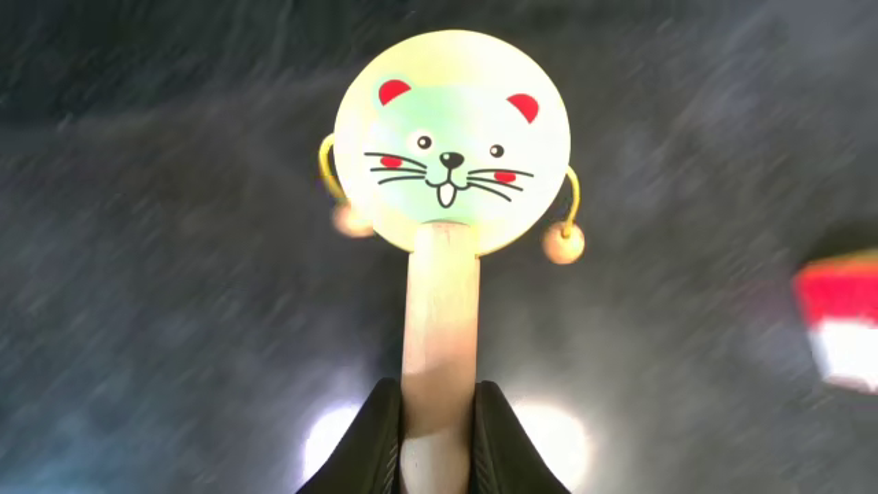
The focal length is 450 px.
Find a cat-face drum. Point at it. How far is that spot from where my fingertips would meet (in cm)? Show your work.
Where the fingertips would meet: pixel (438, 389), depth ~ 9.9 cm
Cat-face drum: pixel (453, 148), depth ~ 8.9 cm
Ahead = object depth - fingertip depth = 8.9 - 9.9 = -1.0 cm
Right of the fingertips ~ 0.3 cm
Down from the fingertips ~ -5.1 cm
Straight-line distance = sqrt(ahead**2 + right**2 + down**2) = sqrt((-1.0)**2 + 0.3**2 + (-5.1)**2) = 5.2 cm
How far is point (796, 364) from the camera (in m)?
0.212
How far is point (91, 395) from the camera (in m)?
0.199
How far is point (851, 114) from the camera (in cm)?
23.0
